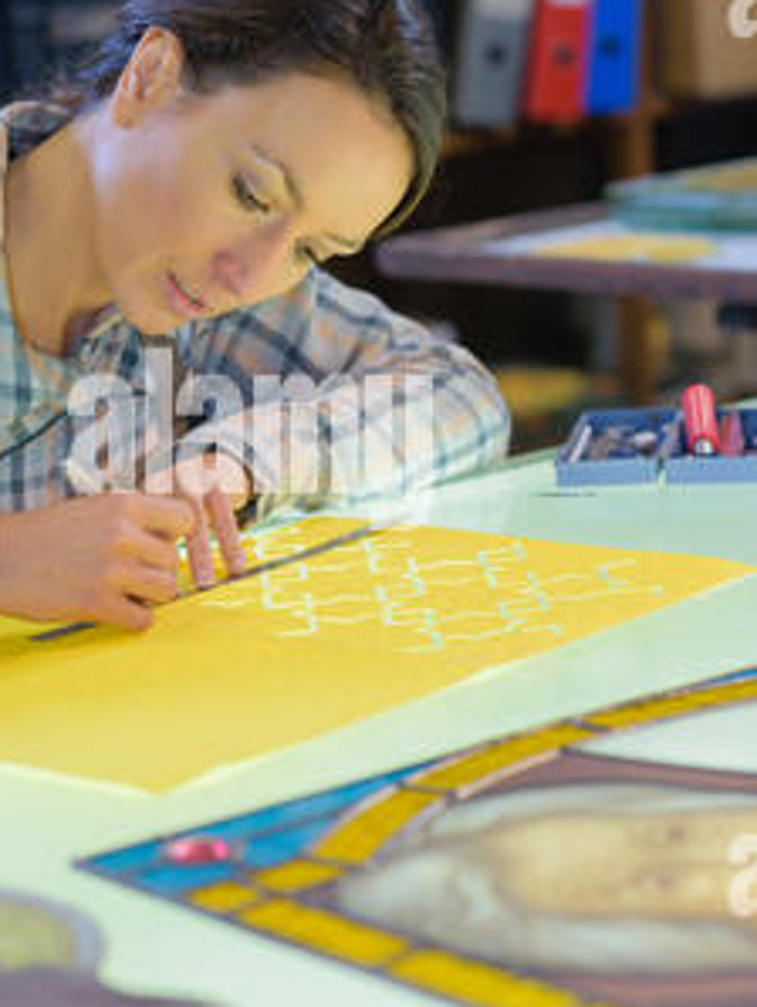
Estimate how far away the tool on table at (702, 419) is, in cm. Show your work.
Edge pixels: (696, 383), (704, 455)
Real span ≈ 4.9 cm
Apparent span = √((704 - 696)² + (455 - 383)²) = 72 px
Focal length ≈ 2220 px
Distance = focal length × real span / apparent span = 2220 × 4.9 / 72 = 151.1 cm
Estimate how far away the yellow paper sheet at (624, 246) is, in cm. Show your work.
Edge pixels: (539, 246), (715, 252)
Real span ≈ 18.3 cm
Apparent span = √((715 - 539)² + (252 - 246)²) = 176 px
Distance = focal length × real span / apparent span = 2220 × 18.3 / 176 = 230.8 cm
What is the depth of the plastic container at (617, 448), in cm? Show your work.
Edge pixels: (556, 459), (680, 452)
Real span ≈ 8.4 cm
Apparent span = √((680 - 556)² + (459 - 452)²) = 124 px
Distance = focal length × real span / apparent span = 2220 × 8.4 / 124 = 150.4 cm
